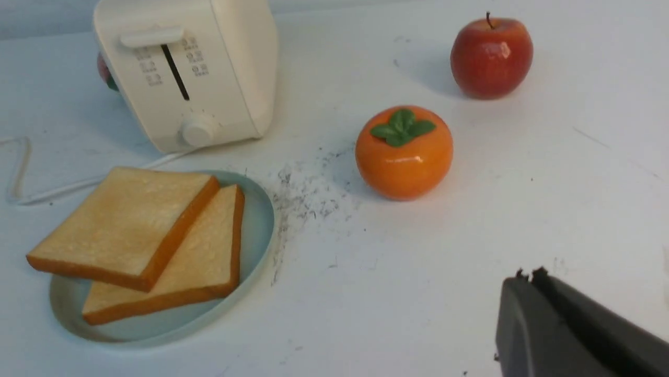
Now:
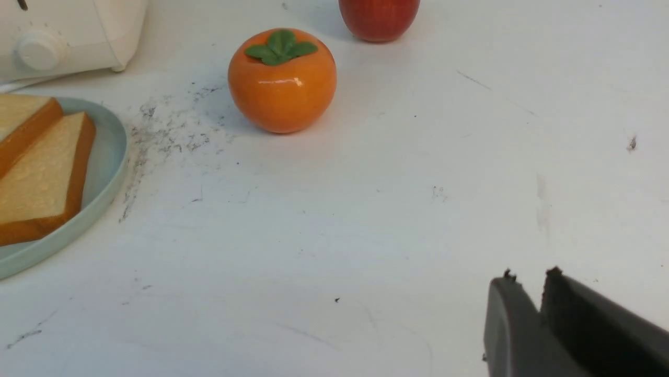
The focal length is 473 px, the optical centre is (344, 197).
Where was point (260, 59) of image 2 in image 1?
[384, 140]
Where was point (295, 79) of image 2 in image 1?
[416, 158]
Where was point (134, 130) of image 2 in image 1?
[275, 196]
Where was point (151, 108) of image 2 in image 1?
[287, 174]
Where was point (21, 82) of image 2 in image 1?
[180, 152]
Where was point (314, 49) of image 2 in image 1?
[433, 127]
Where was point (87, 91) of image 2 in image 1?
[233, 159]
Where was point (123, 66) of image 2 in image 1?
[261, 134]
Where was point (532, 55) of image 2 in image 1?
[654, 107]
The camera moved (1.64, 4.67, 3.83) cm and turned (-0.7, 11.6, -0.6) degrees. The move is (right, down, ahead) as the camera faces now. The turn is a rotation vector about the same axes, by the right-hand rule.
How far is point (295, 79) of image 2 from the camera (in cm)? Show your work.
Same point in image 1: (416, 158)
Lens distortion: small
Corrected for the turn = (416, 158) rotated by (0.7, -11.6, 0.6) degrees = (320, 153)
Disparity in y = 153 - 79 = 74 px
Pixels from centre = 153 - 197 = -44 px
Depth = (focal length * move down - pixels from centre * move ahead) / disparity = (473 * 4.67 - (-44) * 3.83) / 74 = (2208.91 - (-168.52)) / 74 = 2377.43 / 74 = 32.1 cm
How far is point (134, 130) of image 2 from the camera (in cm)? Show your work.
Same point in image 1: (275, 196)
Lens distortion: small
Corrected for the turn = (275, 196) rotated by (0.7, -11.6, 0.6) degrees = (173, 189)
Disparity in y = 189 - 130 = 59 px
Pixels from centre = 189 - 197 = -8 px
Depth = (focal length * move down - pixels from centre * move ahead) / disparity = (473 * 4.67 - (-8) * 3.83) / 59 = (2208.91 - (-30.64)) / 59 = 2239.55 / 59 = 38.0 cm
